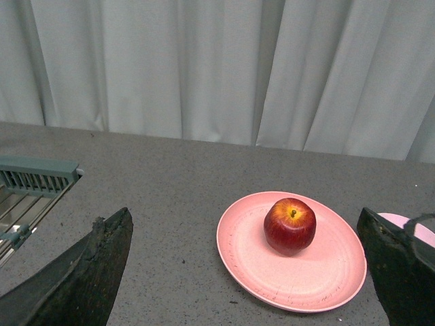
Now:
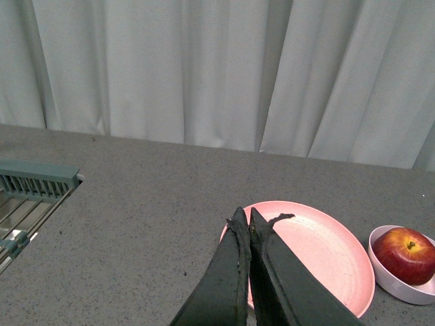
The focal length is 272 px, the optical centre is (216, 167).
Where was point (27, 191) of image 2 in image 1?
[28, 186]
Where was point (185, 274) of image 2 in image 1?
[183, 261]
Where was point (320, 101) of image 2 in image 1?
[314, 95]
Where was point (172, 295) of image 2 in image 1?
[172, 282]
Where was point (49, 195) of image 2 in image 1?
[50, 190]
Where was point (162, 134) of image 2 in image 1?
[160, 129]
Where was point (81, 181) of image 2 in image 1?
[80, 176]
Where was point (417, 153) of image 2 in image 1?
[410, 145]
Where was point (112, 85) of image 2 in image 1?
[110, 81]
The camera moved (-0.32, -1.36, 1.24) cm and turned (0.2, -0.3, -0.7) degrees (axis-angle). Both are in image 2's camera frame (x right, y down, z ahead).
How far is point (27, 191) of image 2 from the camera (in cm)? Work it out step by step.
Match in image 1: (28, 186)
Lens distortion: small
Without the rotation = (28, 186) rotated by (-0.2, 0.3, 0.7) degrees = (30, 185)
Disparity in y = 185 − 191 = -6 px, too small to triangulate
Estimated depth ≈ 63.7 cm
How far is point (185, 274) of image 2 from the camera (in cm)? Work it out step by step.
Match in image 1: (183, 261)
Lens distortion: small
Without the rotation = (183, 261) rotated by (-0.2, 0.3, 0.7) degrees = (183, 262)
Disparity in y = 262 − 274 = -12 px
Pixels from centre = 262 − 167 = 95 px
Depth = (focal length × move down − pixels from centre × move ahead) ÷ disparity = (272 × (-1.36) − 95 × 1.24) ÷ (-12) = (-369.92 − 117.8) ÷ (-12) = -487.72 ÷ (-12) = 40.6 cm
